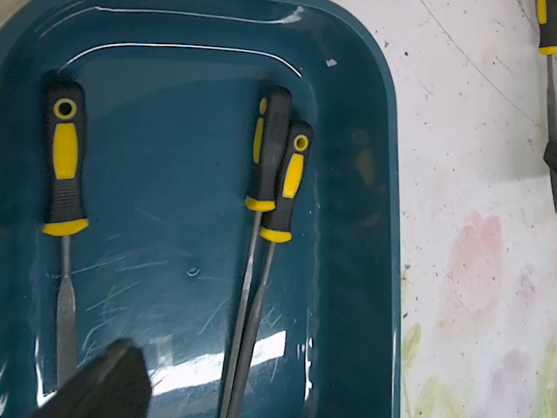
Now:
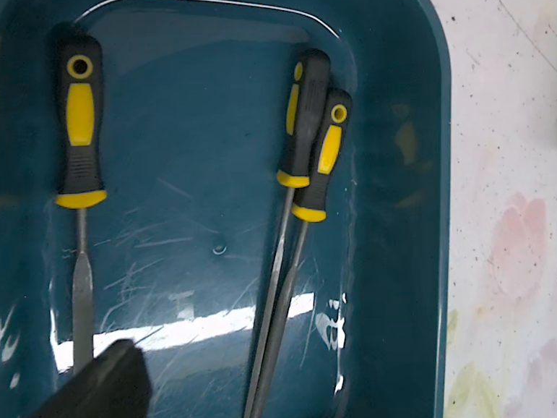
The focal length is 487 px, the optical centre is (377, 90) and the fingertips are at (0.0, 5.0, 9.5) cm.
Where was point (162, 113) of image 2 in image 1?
[140, 147]
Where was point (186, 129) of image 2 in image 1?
[161, 161]
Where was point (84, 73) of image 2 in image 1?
[68, 114]
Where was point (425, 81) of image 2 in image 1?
[376, 111]
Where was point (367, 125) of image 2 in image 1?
[328, 152]
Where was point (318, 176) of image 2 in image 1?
[283, 200]
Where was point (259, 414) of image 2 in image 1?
out of view
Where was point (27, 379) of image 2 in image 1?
[14, 398]
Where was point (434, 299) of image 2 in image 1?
[391, 309]
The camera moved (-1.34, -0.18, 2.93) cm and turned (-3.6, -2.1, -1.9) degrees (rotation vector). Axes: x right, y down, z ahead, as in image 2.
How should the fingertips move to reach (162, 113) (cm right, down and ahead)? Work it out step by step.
In image 1: (140, 147)
Lens distortion: small
Corrected for the turn = (140, 147) rotated by (3.6, 2.1, 1.9) degrees = (162, 108)
Parallax in y = 108 - 113 = -5 px, too small to triangulate
Depth by eye ≈ 21.2 cm
Right of the camera = (x - centre x) · depth / focal length = (162 - 377) · 21.2 / 487 = -9.4 cm
Down from the camera = (y - centre y) · depth / focal length = (113 - 90) · 21.2 / 487 = 1.0 cm
Offset = (right, down, depth) - fingertips = (-9.4, 1.0, 21.2) - (0.0, 5.0, 9.5) = (-9.4, -4.0, 11.7) cm
Between the fingers? no
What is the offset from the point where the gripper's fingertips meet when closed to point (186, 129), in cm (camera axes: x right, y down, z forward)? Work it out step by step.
In image 1: (161, 161)
Lens distortion: small
Corrected for the turn = (161, 161) rotated by (3.6, 2.1, 1.9) degrees = (182, 122)
Parallax in y = 122 - 129 = -7 px, too small to triangulate
Depth by eye ≈ 21.7 cm
Right of the camera = (x - centre x) · depth / focal length = (186 - 377) · 21.7 / 487 = -8.5 cm
Down from the camera = (y - centre y) · depth / focal length = (129 - 90) · 21.7 / 487 = 1.7 cm
Offset = (right, down, depth) - fingertips = (-8.5, 1.7, 21.7) - (0.0, 5.0, 9.5) = (-8.5, -3.3, 12.2) cm
Between the fingers? no
